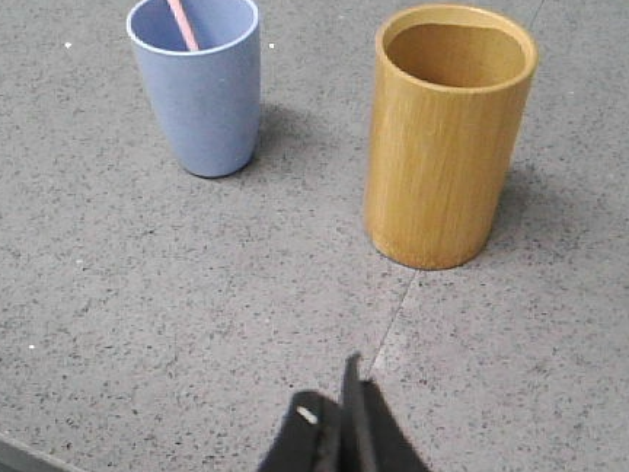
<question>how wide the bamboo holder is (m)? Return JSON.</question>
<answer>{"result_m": 0.076}</answer>
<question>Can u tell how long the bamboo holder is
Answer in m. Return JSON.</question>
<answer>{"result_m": 0.147}</answer>
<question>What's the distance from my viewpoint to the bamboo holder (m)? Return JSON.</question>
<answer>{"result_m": 0.408}</answer>
